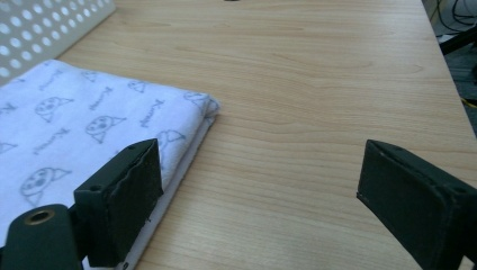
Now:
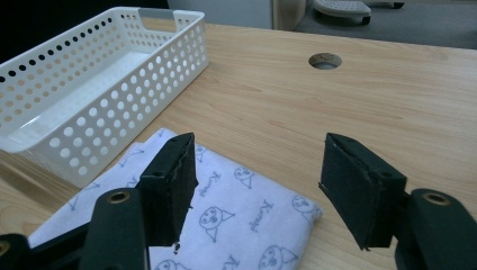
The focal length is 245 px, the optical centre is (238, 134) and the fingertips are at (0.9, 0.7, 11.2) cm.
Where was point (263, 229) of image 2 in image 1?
[153, 122]
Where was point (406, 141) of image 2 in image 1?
[306, 45]
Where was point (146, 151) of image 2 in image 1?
[29, 80]
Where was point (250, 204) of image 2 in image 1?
[141, 105]
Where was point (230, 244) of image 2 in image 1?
[117, 142]
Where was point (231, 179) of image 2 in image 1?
[123, 89]
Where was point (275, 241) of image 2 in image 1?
[163, 128]
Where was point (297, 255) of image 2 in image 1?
[184, 135]
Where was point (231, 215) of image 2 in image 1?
[122, 119]
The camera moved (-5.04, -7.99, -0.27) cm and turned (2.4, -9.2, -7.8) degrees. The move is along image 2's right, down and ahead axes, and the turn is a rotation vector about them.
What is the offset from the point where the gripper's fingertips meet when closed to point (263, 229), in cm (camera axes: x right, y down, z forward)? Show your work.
Same point in image 1: (153, 122)
Lens distortion: small
Corrected for the turn = (153, 122) rotated by (-2.4, 9.2, 7.8) degrees = (197, 124)
Disparity in y = 124 − 229 = -105 px
Pixels from centre = 124 − 134 = -10 px
Depth = (focal length × move down − pixels from centre × move ahead) / disparity = (245 × (-7.99) − (-10) × (-0.27)) / (-105) = (-1957.55 − 2.7) / (-105) = -1960.25 / (-105) = 18.7 cm
Right of the camera = (x − centre x) × depth / focal length = (263 − 238) × 18.7 / 245 = 1.9 cm
Down from the camera = (y − centre y) × depth / focal length = (229 − 134) × 18.7 / 245 = 7.3 cm
Offset = (right, down, depth) − fingertips = (1.9, 7.3, 18.7) − (0.9, 0.7, 11.2) = (1.0, 6.6, 7.5) cm
Would closing now pinch that exact spot? no
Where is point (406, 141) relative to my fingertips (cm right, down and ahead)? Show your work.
Same point in image 1: (306, 45)
Lens distortion: small
Corrected for the turn = (306, 45) rotated by (-2.4, 9.2, 7.8) degrees = (361, 64)
Disparity in y = 64 − 141 = -77 px
Pixels from centre = 64 − 134 = -70 px
Depth = (focal length × move down − pixels from centre × move ahead) / disparity = (245 × (-7.99) − (-70) × (-0.27)) / (-77) = (-1957.55 − 18.9) / (-77) = -1976.45 / (-77) = 25.7 cm
Right of the camera ≈ 17.8 cm
Down from the camera ≈ 0.7 cm
Offset = (right, down, depth) − fingertips = (17.8, 0.7, 25.7) − (0.9, 0.7, 11.2) = (16.9, 0.0, 14.5) cm
Would closing now pinch that exact spot? no
